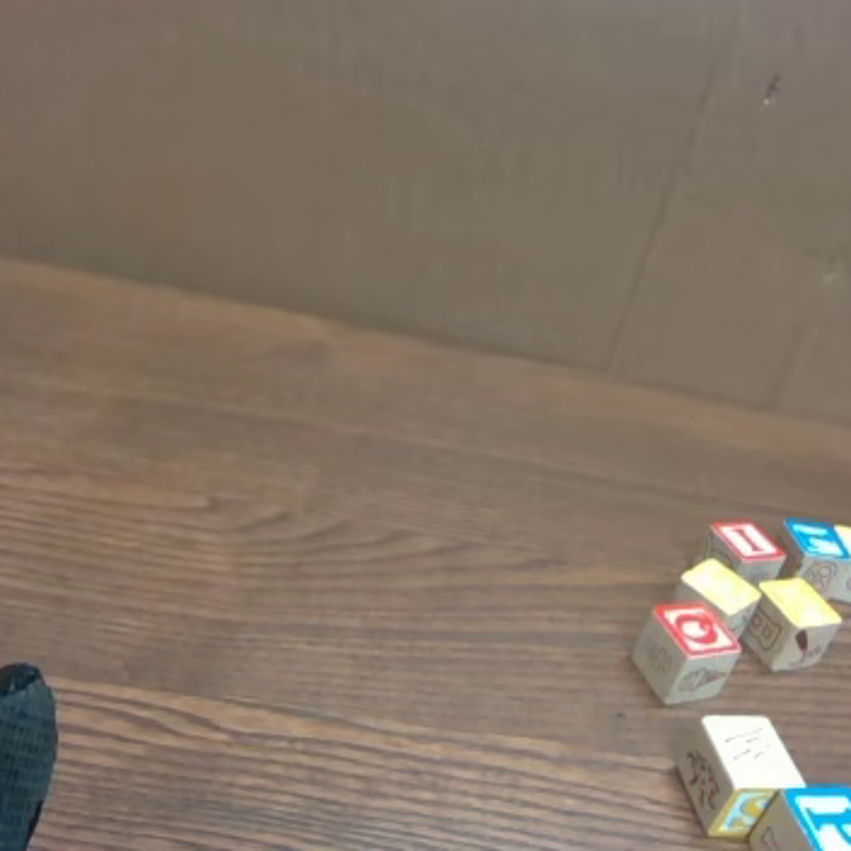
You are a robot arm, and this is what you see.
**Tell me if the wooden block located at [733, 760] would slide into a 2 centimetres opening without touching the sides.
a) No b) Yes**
a

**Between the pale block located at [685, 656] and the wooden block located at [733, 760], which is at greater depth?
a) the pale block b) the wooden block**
a

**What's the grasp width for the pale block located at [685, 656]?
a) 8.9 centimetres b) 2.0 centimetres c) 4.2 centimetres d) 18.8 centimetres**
c

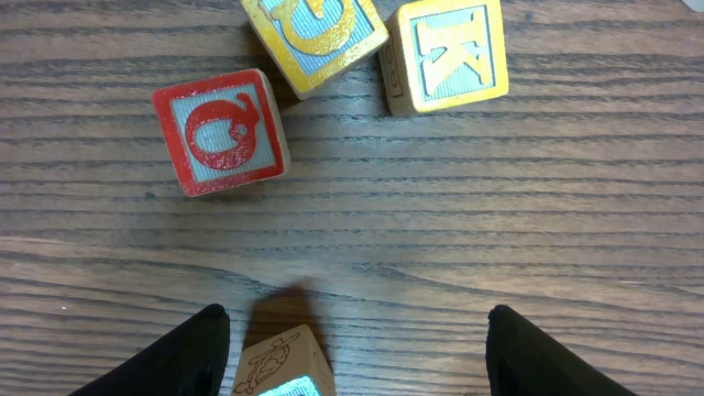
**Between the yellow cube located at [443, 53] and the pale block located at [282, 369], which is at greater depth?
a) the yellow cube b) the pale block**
b

